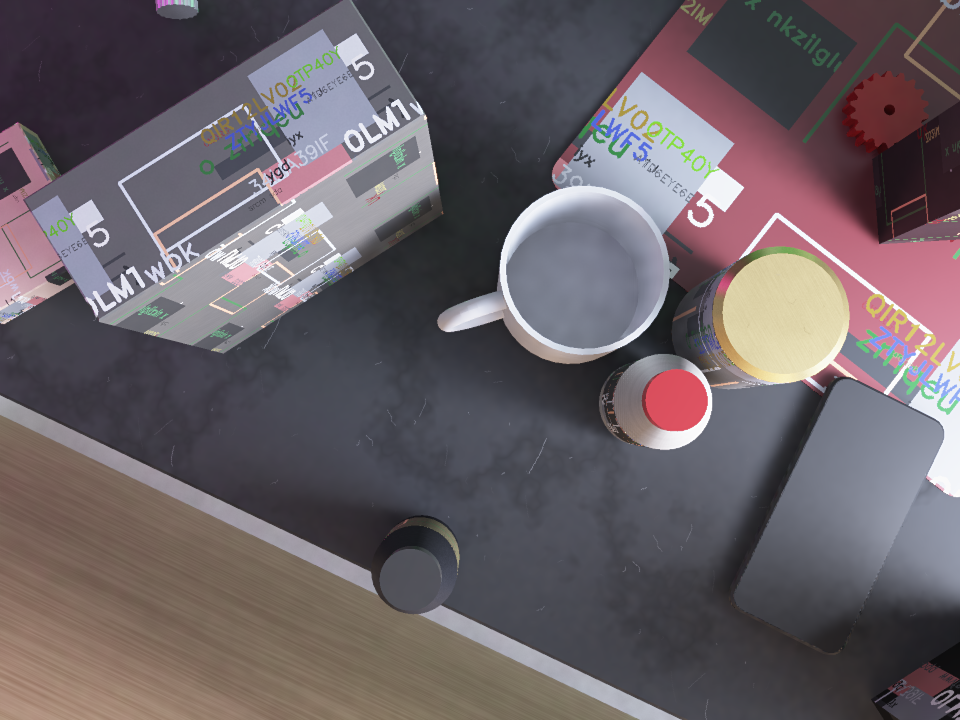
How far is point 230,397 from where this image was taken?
65.1 cm

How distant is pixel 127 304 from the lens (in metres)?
0.440

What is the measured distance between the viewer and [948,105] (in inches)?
25.93

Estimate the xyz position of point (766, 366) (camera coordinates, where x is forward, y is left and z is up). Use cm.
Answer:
(52.8, -13.6, -0.3)

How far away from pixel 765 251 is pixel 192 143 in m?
0.270

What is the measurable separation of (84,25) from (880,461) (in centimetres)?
53.5

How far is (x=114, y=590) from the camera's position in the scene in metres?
0.869

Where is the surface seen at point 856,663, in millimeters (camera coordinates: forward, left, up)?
(643, -218, -176)

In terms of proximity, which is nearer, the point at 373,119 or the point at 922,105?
the point at 373,119

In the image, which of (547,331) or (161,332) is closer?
(161,332)

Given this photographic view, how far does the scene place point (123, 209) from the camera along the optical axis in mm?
440

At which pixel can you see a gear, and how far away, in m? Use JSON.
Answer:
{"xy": [884, 111], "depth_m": 0.657}

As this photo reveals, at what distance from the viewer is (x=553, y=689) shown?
126.7cm

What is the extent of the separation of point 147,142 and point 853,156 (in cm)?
41.5

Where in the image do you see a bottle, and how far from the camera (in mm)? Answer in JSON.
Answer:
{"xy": [416, 565], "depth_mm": 542}

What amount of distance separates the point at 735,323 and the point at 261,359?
0.917ft

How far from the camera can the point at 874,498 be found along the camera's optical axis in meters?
0.638

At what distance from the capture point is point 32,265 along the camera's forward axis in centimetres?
62.7

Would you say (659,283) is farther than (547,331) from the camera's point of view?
No
